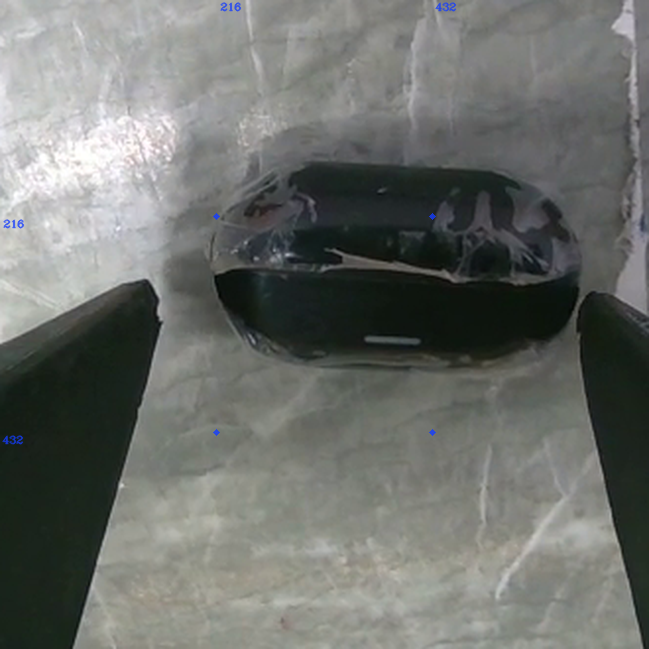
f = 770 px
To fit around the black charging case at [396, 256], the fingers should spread 0.036 m.
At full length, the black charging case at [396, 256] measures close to 0.064 m.
